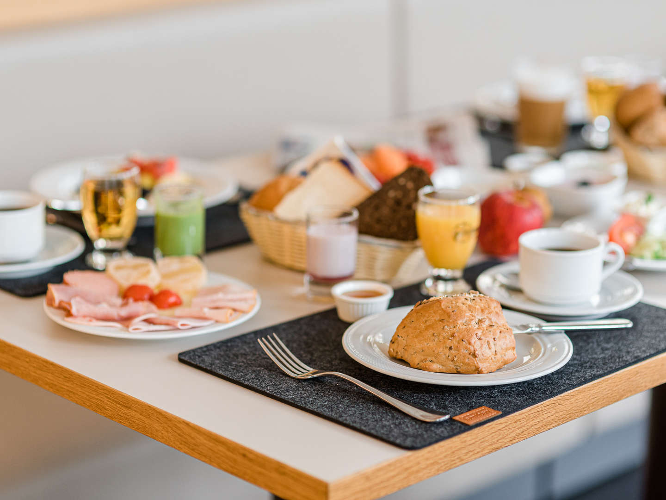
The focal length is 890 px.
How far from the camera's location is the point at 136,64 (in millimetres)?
2396

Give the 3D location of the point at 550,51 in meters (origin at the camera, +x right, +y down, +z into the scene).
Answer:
(0.86, -0.79, 3.51)

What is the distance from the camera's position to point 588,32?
3.61 m

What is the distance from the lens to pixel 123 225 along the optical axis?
138 cm

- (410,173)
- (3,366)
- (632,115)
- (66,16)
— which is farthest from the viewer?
(66,16)

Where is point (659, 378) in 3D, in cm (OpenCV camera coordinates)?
(39, 15, 105)

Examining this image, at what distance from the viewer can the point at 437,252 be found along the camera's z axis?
4.11 ft

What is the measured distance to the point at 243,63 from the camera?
2654 millimetres

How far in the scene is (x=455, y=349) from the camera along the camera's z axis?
95 cm

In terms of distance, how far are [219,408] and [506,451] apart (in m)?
1.52

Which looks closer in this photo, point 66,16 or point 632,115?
point 632,115

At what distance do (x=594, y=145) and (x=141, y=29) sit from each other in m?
1.22

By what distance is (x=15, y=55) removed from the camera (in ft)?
7.00

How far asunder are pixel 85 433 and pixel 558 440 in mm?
1282

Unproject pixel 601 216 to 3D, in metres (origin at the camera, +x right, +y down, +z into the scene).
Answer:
(0.49, -0.06, 1.60)

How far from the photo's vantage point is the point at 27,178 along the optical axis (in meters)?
2.23

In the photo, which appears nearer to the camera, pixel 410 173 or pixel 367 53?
pixel 410 173

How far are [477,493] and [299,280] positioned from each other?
120 cm

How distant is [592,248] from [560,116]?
3.00 feet

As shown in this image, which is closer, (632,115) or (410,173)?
(410,173)

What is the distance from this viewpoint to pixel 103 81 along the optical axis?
7.68 feet

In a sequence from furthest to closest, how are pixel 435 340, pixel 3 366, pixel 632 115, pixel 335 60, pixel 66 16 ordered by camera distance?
1. pixel 335 60
2. pixel 66 16
3. pixel 632 115
4. pixel 3 366
5. pixel 435 340

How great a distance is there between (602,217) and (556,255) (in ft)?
1.59
